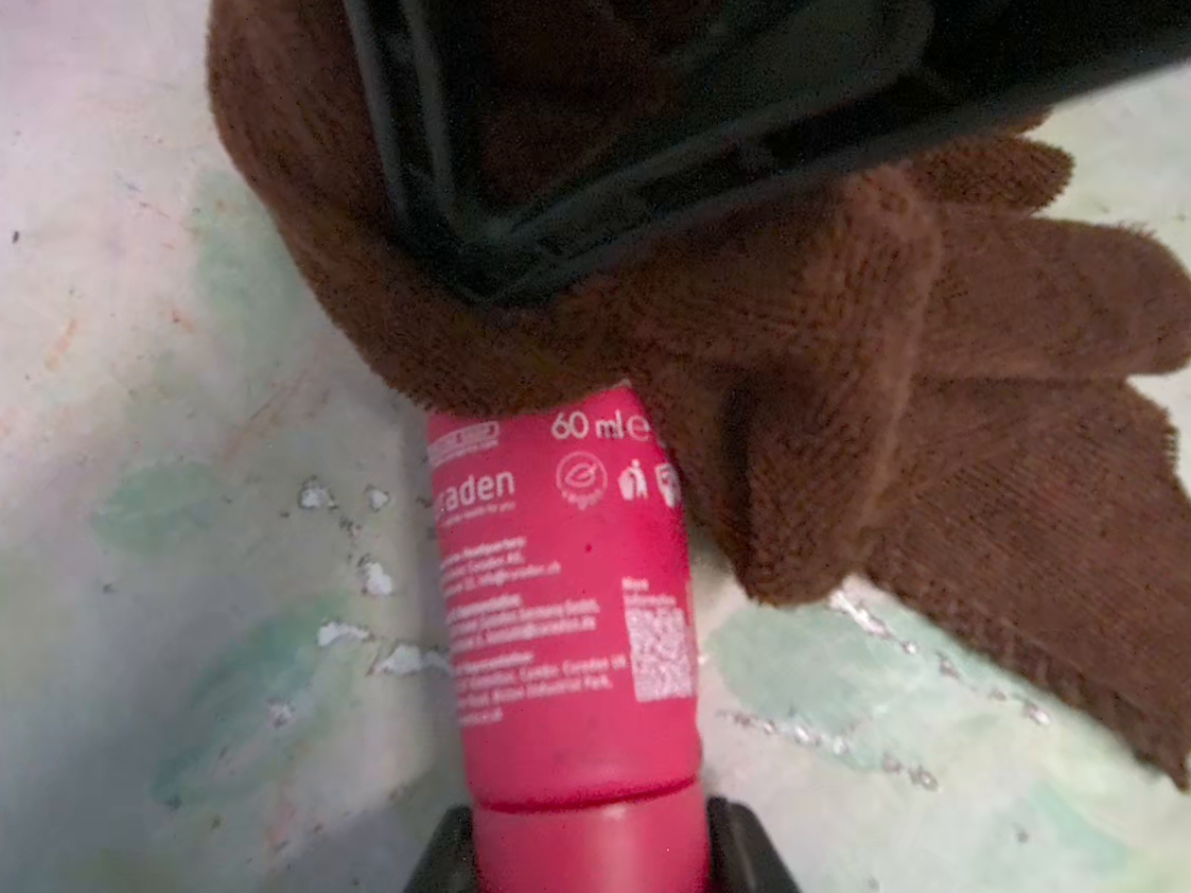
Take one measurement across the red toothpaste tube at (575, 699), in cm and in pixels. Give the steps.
Real size ≈ 2.7 cm
Endpoints: (457, 711), (694, 688)
Size in pixels = √((694 - 457)² + (711 - 688)²) = 238 px
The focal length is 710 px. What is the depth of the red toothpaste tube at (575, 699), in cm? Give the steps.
Depth = focal length × real size / size in pixels = 710 × 2.7 / 238 = 8.1 cm
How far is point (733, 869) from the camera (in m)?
0.079
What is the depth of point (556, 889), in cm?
7.4
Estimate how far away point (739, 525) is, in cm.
8.7
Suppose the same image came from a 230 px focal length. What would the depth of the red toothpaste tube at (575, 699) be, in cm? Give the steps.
Depth = focal length × real size / size in pixels = 230 × 2.7 / 238 = 2.6 cm
